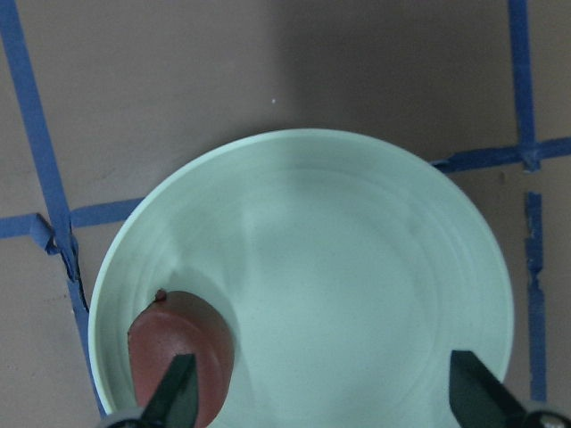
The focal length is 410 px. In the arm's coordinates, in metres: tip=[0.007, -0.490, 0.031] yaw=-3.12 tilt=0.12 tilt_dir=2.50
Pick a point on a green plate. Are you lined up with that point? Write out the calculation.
Green plate: at (350, 267)
Going straight down, the gripper lands at: (303, 310)
Gap right in the image ≈ 0.024 m
Gap up in the image ≈ 0.021 m
Image right, in the arm's axes = (cos(yaw), sin(yaw)) = (cos(-3.12), sin(-3.12)) = (-1.000, -0.022)
Image up, in the arm's axes = (-sin(yaw), cos(yaw)) = (0.022, -1.000)
Move = gap right × image right + gap up × image up = 0.024 × (-1.000, -0.022) + 0.021 × (0.022, -1.000) = (-0.024, -0.022) m
Target = tip + move = (0.007, -0.490) + (-0.024, -0.022) = (-0.017, -0.512) m
Length of the move = √((-0.024)² + (-0.022)²) = 0.033 m
Lined up (within 0.02 m)? 0.033 ≥ 0.02, so no
